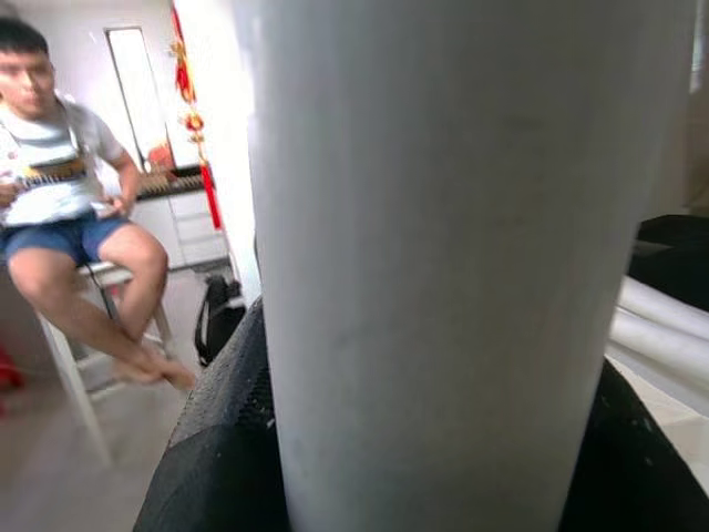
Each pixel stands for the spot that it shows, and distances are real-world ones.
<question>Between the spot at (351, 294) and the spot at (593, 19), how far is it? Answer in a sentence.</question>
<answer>I get 4 centimeters.</answer>
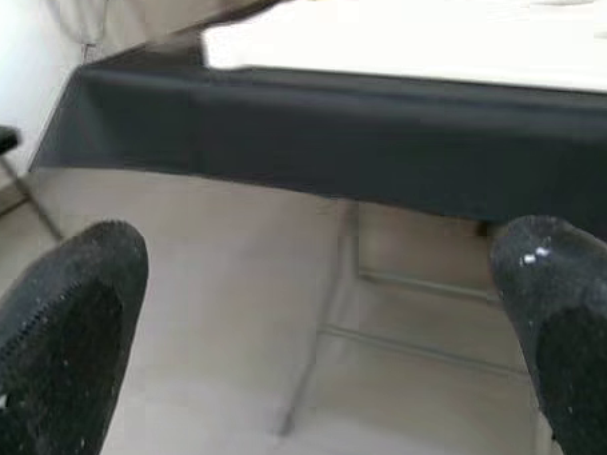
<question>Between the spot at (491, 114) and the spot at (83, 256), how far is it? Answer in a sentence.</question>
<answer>I get 44 centimeters.</answer>
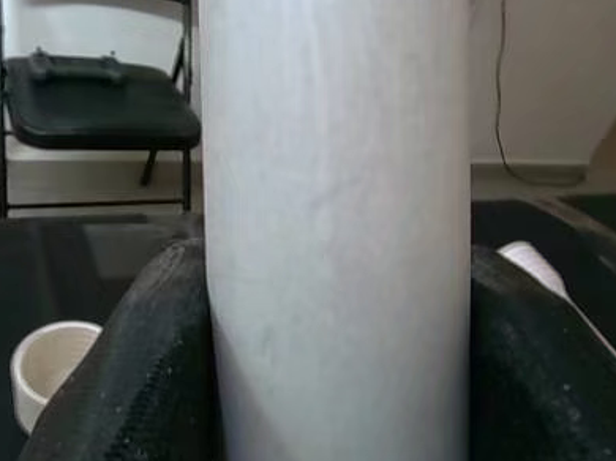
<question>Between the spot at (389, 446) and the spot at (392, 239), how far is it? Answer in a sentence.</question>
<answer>I get 2 centimeters.</answer>
